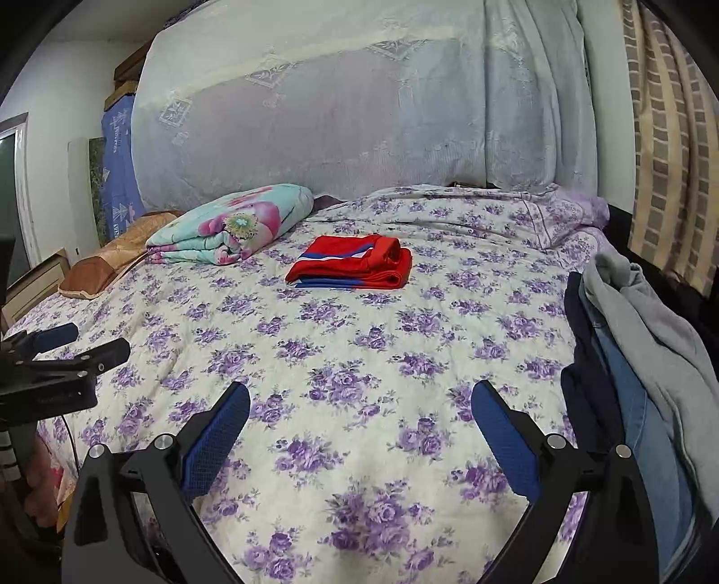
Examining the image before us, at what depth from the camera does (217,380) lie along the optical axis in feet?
1.016

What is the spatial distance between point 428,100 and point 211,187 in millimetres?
885

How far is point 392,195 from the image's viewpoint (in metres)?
0.809

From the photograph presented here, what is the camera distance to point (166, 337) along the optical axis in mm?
366

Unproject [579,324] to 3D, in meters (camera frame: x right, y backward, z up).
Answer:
(0.338, -0.329, -0.027)

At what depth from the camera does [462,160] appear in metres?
0.714

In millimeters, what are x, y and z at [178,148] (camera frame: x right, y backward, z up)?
(-767, -838, 669)

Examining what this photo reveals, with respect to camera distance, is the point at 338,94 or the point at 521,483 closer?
the point at 521,483

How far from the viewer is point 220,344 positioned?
14.79 inches

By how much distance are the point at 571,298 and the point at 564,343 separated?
12.6 centimetres

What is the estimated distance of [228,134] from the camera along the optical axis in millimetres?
819

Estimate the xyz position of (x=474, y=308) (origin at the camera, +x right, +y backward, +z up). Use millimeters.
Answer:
(184, -423, -3)

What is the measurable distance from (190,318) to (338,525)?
407 mm

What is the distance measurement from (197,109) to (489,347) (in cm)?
124.5

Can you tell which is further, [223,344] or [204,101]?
[204,101]

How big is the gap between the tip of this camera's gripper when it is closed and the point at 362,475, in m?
0.129

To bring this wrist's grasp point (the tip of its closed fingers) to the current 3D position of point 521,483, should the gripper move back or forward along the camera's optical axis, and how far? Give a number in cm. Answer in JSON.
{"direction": "back", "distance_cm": 6.9}

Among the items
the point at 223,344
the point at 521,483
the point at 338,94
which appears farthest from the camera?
the point at 338,94

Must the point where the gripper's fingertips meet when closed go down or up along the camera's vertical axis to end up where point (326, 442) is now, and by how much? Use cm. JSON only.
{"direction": "down", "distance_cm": 8.9}

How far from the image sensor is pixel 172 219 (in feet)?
2.922

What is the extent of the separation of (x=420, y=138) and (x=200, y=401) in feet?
2.822

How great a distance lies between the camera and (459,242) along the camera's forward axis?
26.01 inches

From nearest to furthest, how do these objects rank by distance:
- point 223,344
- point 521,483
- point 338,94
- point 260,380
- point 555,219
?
point 521,483 < point 260,380 < point 223,344 < point 555,219 < point 338,94

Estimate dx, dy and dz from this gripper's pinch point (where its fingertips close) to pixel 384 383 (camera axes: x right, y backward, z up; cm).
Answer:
(2.5, -17.1, -4.9)

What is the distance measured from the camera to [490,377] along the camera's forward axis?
296mm

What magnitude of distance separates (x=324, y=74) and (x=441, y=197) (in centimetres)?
59.3

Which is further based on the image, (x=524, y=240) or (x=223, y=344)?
(x=524, y=240)
